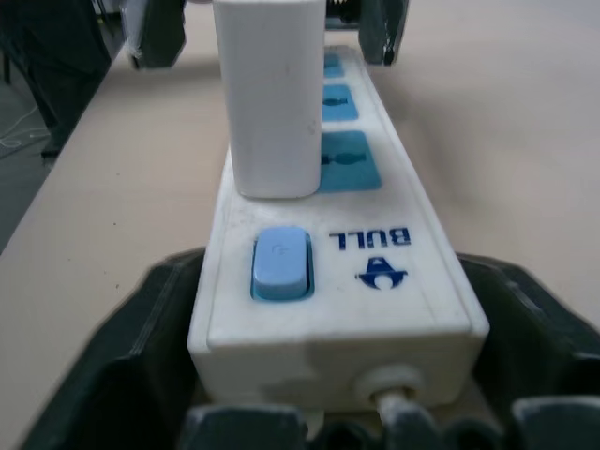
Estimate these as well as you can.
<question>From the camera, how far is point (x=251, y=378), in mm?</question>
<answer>70</answer>
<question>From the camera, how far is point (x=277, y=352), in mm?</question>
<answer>66</answer>
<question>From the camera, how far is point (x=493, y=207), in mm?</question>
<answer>136</answer>
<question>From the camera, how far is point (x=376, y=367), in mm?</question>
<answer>70</answer>
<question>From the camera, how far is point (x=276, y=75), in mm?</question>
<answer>75</answer>
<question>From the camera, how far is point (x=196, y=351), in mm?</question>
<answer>64</answer>
